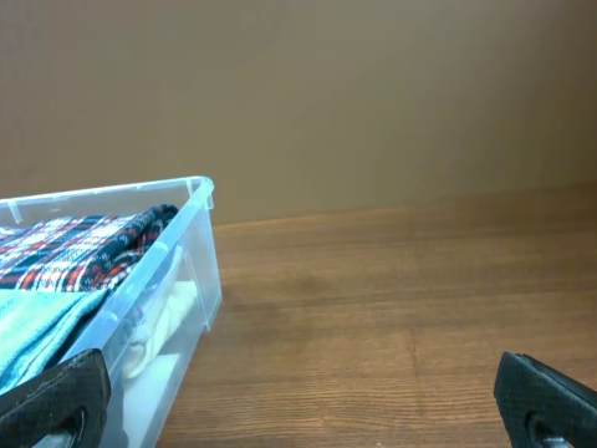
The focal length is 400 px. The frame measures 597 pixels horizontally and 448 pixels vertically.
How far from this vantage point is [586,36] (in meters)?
0.498

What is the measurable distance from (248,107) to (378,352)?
371mm

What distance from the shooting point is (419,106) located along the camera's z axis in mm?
550

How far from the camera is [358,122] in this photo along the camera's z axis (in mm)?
564

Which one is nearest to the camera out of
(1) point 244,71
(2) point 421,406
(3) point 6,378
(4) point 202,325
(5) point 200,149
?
(3) point 6,378

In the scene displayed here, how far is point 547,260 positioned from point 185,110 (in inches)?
19.53

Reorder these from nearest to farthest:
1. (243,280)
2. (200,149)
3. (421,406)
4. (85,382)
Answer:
(85,382) < (421,406) < (243,280) < (200,149)

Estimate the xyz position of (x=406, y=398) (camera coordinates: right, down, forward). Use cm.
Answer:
(8.3, 13.5, 30.8)

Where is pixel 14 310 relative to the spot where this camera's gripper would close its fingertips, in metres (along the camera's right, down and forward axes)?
(-0.177, 0.018, 0.156)

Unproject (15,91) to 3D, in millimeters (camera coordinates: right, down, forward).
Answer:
(-392, -184, 567)

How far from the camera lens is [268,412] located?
0.317m

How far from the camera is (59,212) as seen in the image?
1.475ft

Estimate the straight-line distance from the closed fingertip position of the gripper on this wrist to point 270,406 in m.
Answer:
0.255

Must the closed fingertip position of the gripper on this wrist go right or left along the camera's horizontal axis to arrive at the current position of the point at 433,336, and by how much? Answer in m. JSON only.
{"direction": "right", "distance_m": 0.120}

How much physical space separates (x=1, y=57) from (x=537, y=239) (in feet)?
2.403

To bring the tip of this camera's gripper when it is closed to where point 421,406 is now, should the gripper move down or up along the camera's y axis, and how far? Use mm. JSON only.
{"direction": "down", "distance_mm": 103}

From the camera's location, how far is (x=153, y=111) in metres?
0.569

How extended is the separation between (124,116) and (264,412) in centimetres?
45.1

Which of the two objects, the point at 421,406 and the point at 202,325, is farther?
the point at 202,325

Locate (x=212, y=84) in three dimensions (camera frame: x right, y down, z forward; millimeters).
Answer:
(-116, -189, 548)

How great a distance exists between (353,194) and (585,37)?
362mm

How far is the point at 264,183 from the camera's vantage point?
0.614 meters

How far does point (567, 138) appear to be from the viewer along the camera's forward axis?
0.560m

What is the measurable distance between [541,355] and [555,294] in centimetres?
9.1

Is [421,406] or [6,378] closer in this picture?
[6,378]

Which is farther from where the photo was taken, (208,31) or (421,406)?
(208,31)

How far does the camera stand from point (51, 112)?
578 millimetres
